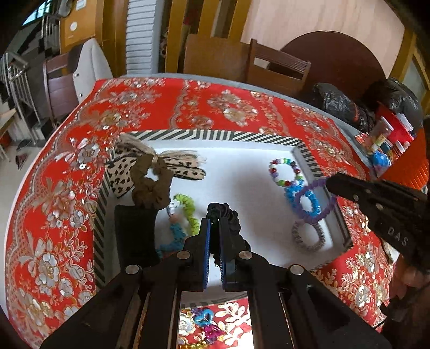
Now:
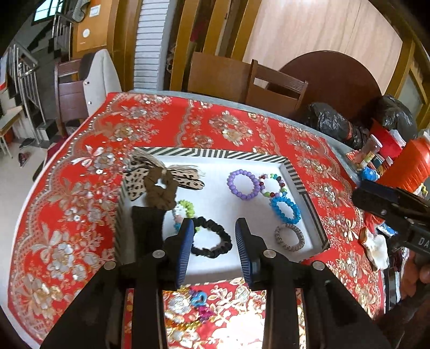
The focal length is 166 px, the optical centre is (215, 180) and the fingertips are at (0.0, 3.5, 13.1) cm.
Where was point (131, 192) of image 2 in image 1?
[116, 188]
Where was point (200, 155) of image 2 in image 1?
[199, 138]
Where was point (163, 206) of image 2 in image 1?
[153, 204]
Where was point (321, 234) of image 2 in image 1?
[343, 228]
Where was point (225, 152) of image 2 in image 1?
[230, 133]
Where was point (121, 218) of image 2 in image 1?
[104, 222]
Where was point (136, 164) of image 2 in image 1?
[122, 152]
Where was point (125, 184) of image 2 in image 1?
[108, 178]
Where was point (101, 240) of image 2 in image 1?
[85, 249]
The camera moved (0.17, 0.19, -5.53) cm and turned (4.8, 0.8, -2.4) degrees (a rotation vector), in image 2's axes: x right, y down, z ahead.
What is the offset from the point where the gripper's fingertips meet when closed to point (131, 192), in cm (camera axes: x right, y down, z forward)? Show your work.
Same point in image 1: (116, 188)
Lens distortion: too large to triangulate
Estimated depth ≈ 23.4 cm
Right of the camera ≈ -13.0 cm
Down from the camera ≈ 1.9 cm
From the fingertips = (right, down, depth) - fingertips = (-13.0, 1.9, 23.4) - (0.0, 3.5, 13.1) = (-13.0, -1.6, 10.3) cm
Would the fingertips close on that exact spot? no
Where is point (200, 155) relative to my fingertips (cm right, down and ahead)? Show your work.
Same point in image 1: (199, 138)
Lens distortion: small
Corrected for the turn = (199, 138) rotated by (-4.8, -0.8, 2.4) degrees = (198, 152)
Shift in y = 152 - 155 = -3 px, too small to triangulate
Estimated depth ≈ 31.3 cm
Right of the camera = (x - centre x) * depth / focal length = (200 - 215) * 31.3 / 166 = -2.8 cm
Down from the camera = (y - centre y) * depth / focal length = (155 - 180) * 31.3 / 166 = -4.7 cm
From the fingertips = (right, down, depth) - fingertips = (-2.8, -4.7, 31.3) - (0.0, 3.5, 13.1) = (-2.8, -8.2, 18.2) cm
Would the fingertips close on that exact spot? no
